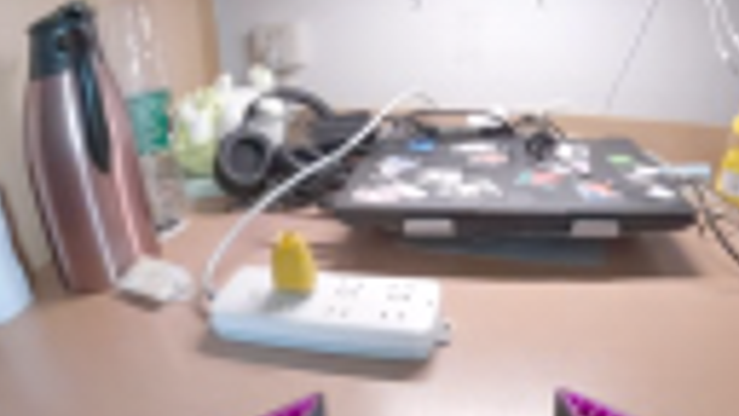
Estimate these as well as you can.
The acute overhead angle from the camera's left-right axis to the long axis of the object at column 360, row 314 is 14 deg.
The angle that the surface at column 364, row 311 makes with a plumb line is 88 deg.
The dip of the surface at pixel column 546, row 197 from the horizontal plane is 2 deg.
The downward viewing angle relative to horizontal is 24 deg.
